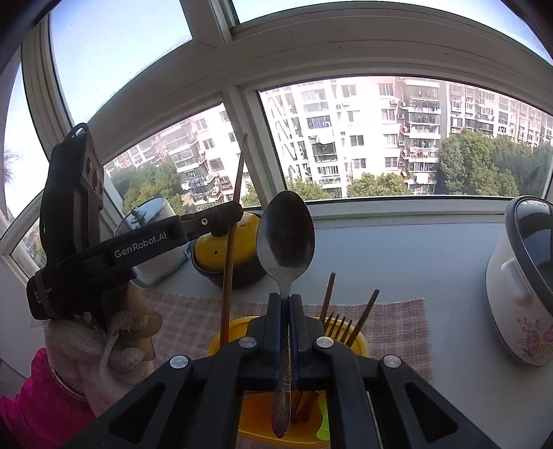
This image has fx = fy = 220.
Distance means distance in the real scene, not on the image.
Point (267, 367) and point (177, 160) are 57.9 centimeters apart.
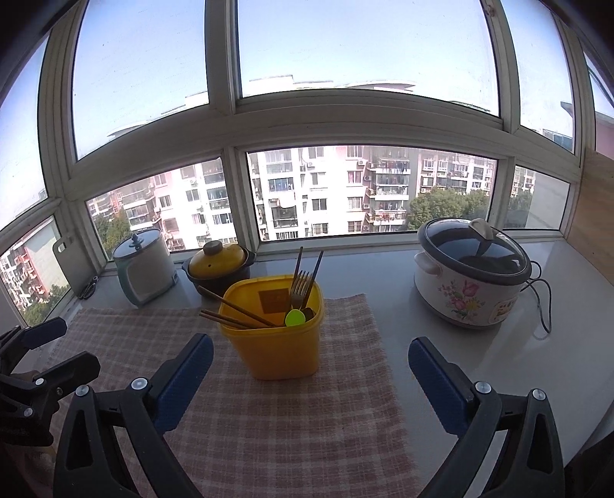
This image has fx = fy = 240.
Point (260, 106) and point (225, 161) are 17.3 centimeters apart.
